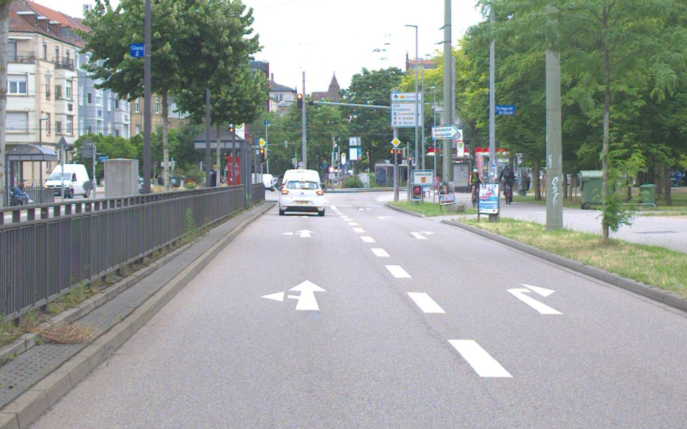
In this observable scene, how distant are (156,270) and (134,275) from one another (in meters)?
1.50

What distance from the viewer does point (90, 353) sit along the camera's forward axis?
1219 centimetres

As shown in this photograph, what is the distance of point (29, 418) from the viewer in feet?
29.6

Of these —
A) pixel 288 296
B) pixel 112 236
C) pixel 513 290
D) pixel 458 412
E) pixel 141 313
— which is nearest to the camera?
pixel 458 412

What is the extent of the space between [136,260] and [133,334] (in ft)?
20.0

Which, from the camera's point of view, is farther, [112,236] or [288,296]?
[288,296]

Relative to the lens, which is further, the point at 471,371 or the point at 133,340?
the point at 133,340

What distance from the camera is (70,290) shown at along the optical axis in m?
14.9

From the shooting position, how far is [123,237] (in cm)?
1884

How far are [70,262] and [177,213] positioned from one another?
11072 mm

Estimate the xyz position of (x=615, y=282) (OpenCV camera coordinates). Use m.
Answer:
(3.84, 0.95, 22.95)

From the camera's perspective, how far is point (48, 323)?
13.1 meters

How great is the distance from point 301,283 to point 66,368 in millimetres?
10588

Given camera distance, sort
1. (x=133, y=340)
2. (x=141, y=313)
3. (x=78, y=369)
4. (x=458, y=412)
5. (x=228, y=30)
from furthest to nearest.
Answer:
(x=228, y=30) > (x=141, y=313) > (x=133, y=340) > (x=78, y=369) > (x=458, y=412)

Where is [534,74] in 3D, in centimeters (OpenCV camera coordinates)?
(793, -577, 6746)

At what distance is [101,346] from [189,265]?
10.1 metres

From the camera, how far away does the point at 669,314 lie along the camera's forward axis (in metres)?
18.1

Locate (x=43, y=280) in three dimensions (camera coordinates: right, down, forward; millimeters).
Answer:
(-2451, 533, 13414)

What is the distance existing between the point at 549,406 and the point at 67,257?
562 cm

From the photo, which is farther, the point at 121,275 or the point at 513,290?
the point at 513,290

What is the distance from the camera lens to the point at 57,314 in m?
13.8

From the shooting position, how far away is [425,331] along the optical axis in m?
15.7

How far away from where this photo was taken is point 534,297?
66.0 feet
